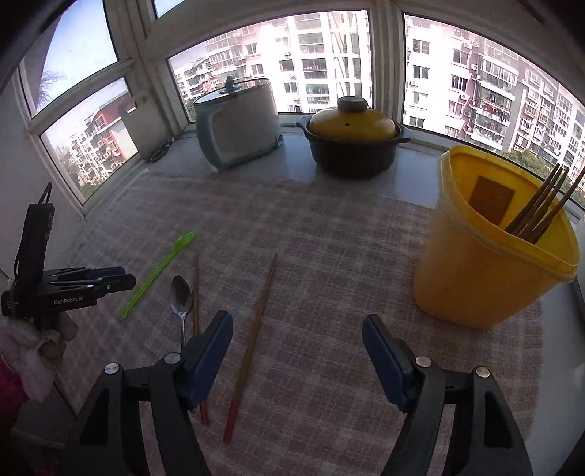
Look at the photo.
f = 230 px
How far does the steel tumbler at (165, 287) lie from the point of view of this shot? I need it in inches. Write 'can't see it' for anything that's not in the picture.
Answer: can't see it
What's the distance to the grey rice cooker from the camera position? I need it in inches. Write 'can't see it' for anything that's not in the picture.
Answer: 14.4 inches.
Does the photo show a yellow container? Yes or no?
Answer: Yes.
Tell me which of pixel (134, 100) and pixel (275, 169) is more distant from the lens.
Answer: Pixel (134, 100).
Point to the yellow lid, then give the depth in inches. Write 'can't see it' for anything that's not in the picture.
Answer: (353, 127), 11.1 inches
What's the z-distance of pixel (335, 329) from the camera? I need it in inches.
Answer: 8.3 inches.
At which pixel can you see the metal spoon, and how far away, in inches? Write 'can't see it' for anything that's not in the picture.
Answer: (180, 296), 9.9 inches
